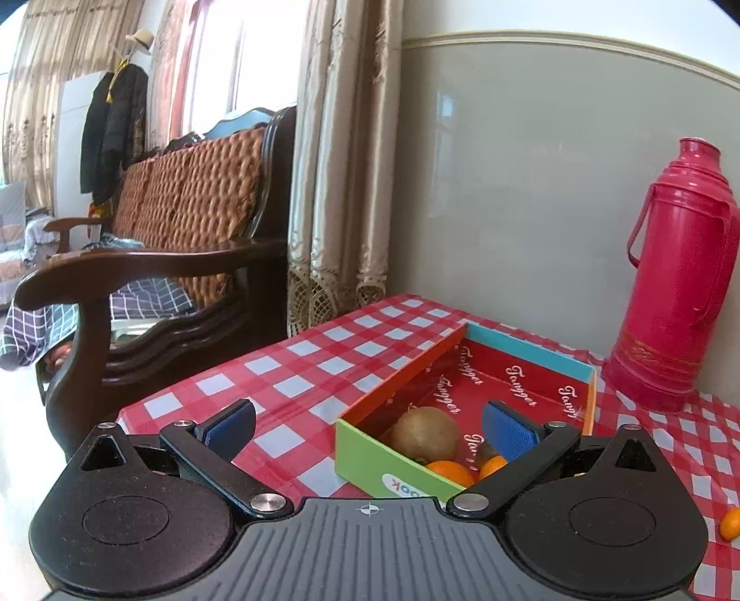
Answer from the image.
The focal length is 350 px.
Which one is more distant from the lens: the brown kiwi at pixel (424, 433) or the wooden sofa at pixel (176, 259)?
The wooden sofa.

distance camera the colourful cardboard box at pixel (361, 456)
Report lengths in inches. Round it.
8 inches.

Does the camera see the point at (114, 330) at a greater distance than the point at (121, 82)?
Nope.

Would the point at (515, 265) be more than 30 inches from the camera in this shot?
Nope.

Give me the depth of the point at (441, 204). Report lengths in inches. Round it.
24 inches.

